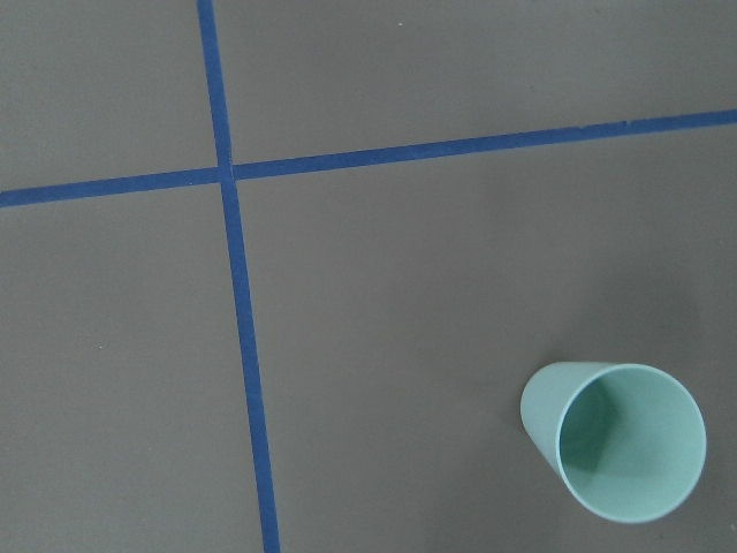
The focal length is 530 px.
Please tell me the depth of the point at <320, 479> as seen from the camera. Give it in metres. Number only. 0.282
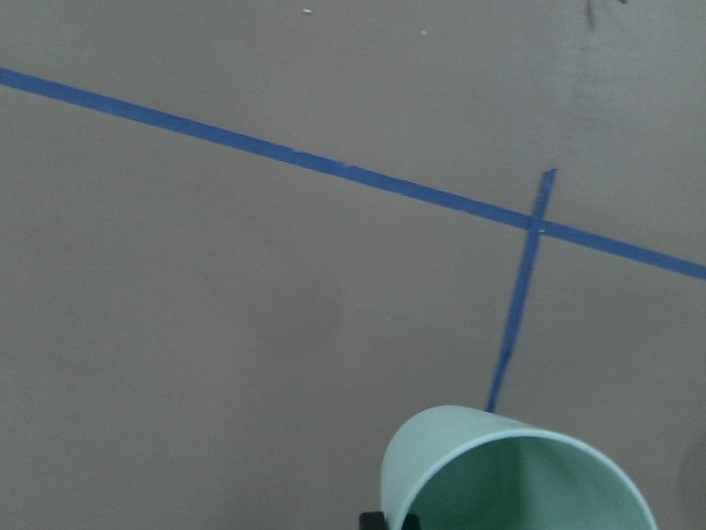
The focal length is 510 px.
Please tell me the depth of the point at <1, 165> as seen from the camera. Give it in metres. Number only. 0.300
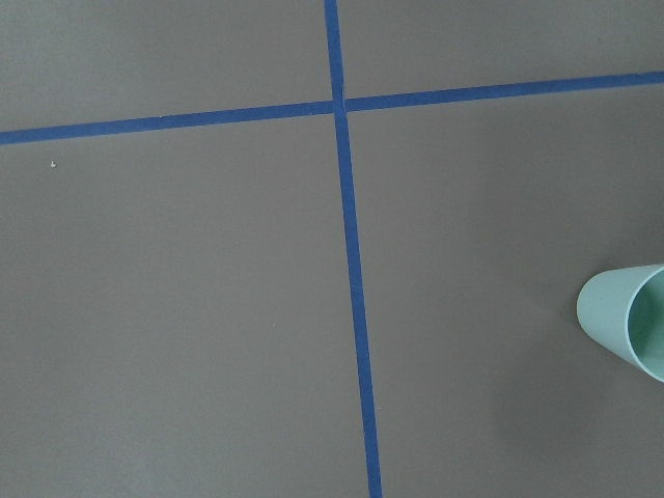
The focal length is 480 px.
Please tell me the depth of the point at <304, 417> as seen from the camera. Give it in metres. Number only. 0.379
